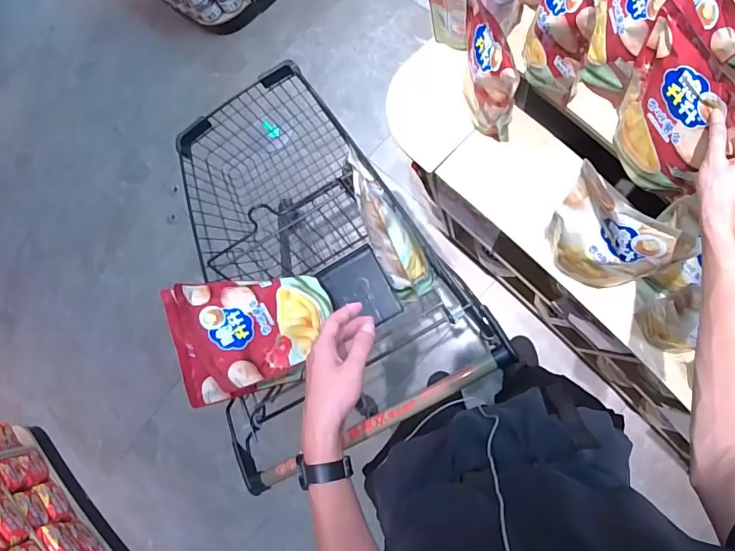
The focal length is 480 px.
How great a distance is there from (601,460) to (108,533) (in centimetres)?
230.6

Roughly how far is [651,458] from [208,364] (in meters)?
1.40

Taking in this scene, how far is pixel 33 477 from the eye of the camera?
1721 mm

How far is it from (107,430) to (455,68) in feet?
6.50

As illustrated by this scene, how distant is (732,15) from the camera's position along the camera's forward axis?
39.3 centimetres

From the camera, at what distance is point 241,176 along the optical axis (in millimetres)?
1239

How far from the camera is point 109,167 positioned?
2.03 metres

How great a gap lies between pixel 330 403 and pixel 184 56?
81.45 inches

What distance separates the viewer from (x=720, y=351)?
1.211ft

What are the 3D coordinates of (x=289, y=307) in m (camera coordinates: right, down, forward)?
(-0.139, 0.056, 0.851)

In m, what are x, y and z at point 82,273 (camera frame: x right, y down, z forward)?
(-1.391, -0.027, 2.042)

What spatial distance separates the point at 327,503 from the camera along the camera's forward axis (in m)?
0.45

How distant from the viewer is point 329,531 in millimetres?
441

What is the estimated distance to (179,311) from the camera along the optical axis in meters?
0.75

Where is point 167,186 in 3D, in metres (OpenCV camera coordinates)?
(-0.848, -0.379, 1.883)

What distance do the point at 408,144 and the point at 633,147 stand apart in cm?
41.4

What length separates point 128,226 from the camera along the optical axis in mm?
1938
